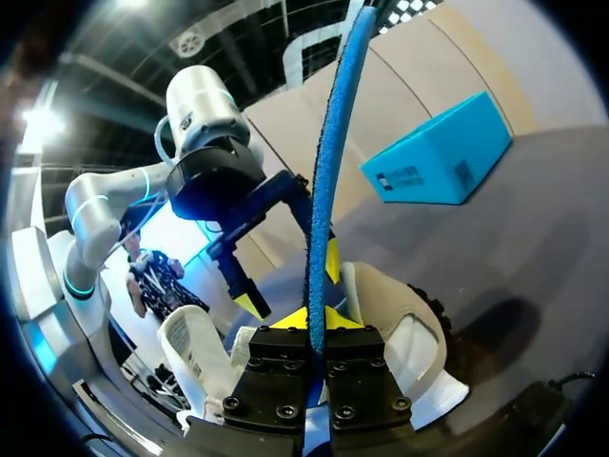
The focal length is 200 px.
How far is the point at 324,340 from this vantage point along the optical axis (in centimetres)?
8.1

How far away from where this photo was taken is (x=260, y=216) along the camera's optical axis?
188 millimetres

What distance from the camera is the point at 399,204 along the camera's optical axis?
1.683ft

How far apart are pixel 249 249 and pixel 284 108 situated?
1.415 m

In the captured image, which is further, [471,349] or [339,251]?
[339,251]

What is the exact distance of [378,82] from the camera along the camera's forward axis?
141.9 centimetres

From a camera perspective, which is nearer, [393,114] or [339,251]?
[339,251]

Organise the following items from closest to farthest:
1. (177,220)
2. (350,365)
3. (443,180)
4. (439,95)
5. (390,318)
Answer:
(350,365) → (390,318) → (443,180) → (439,95) → (177,220)

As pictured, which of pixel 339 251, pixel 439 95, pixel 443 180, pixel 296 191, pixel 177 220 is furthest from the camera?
pixel 177 220

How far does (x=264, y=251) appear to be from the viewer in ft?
6.354

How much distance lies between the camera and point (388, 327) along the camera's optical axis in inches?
3.69

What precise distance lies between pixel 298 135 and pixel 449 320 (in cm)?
171.1

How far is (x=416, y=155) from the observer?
1.035ft

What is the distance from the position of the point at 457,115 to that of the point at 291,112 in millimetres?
1619

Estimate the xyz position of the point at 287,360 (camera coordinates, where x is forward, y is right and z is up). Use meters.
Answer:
(0.072, -0.013, -0.053)

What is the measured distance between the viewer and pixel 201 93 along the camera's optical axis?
17.3 centimetres

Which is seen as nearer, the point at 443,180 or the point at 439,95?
the point at 443,180

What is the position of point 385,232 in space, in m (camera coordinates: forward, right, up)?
(0.422, 0.148, 0.003)

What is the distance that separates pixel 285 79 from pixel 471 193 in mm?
6061

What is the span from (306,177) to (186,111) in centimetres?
145.0

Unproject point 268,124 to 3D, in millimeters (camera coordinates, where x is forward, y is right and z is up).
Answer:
(1476, -416, 928)

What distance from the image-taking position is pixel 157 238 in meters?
1.598

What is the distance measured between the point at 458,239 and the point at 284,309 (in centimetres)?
37.1
